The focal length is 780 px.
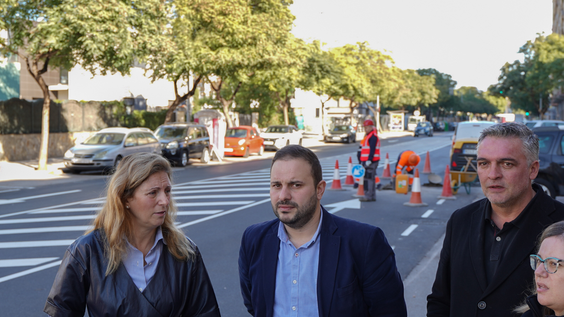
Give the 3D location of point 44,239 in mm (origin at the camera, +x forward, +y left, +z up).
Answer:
(11834, 3655, -1253)

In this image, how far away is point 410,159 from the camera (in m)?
20.7

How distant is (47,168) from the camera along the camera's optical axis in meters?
28.7

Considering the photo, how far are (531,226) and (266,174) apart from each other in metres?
23.7

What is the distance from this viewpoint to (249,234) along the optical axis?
10.4ft

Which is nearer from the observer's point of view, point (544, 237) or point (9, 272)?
point (544, 237)

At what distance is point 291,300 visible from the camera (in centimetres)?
296

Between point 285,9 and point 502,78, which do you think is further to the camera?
point 502,78

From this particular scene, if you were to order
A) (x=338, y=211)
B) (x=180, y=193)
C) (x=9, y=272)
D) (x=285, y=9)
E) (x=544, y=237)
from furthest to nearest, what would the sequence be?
1. (x=285, y=9)
2. (x=180, y=193)
3. (x=338, y=211)
4. (x=9, y=272)
5. (x=544, y=237)

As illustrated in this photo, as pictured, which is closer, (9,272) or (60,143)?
(9,272)

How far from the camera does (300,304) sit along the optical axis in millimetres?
2961

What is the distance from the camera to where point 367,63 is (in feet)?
260

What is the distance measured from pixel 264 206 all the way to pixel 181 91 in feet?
145

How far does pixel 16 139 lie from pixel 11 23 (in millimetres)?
8155

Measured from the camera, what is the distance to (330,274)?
2946 mm

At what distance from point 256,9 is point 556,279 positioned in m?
38.9

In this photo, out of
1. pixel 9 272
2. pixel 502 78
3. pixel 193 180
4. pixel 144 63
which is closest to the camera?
pixel 9 272

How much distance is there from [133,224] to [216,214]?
12.5m

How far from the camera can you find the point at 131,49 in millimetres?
27222

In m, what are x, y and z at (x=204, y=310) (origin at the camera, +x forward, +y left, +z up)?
(3.07, 0.31, -0.60)

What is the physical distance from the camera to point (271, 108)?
53455 mm

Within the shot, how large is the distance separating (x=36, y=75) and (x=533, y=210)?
27.6m

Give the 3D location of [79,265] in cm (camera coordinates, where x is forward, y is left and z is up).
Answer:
(295, 78, -41)
